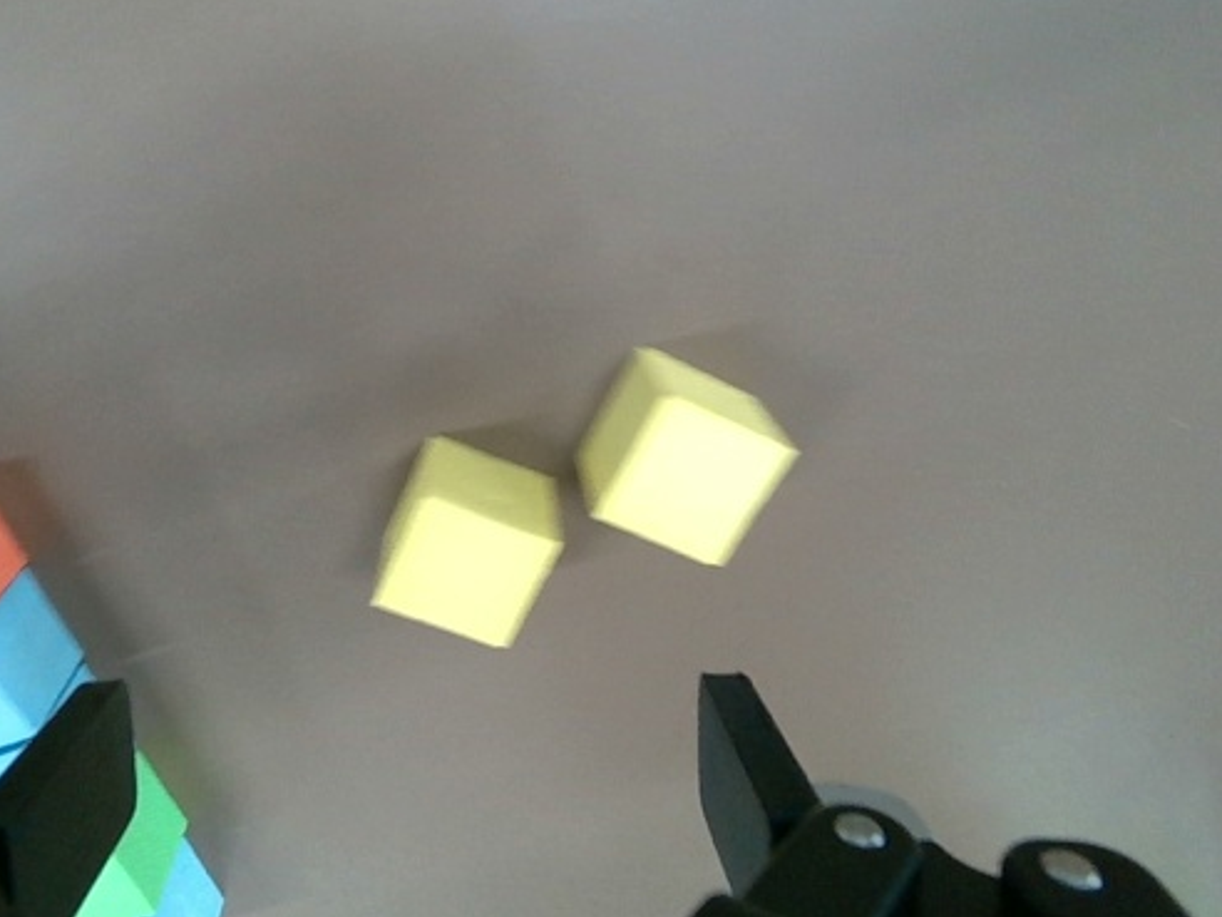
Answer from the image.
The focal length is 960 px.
<question>If I flick the green cube at pixel [130, 888] sideways toward whichever left-or-right border of the image is closest, does it go left or right?</question>
<answer>Left.</answer>
<question>Of the yellow cube at pixel [681, 453] and the green cube at pixel [130, 888], how many sit further right in the photo than the green cube at pixel [130, 888]: none or one?</question>
<answer>One.</answer>
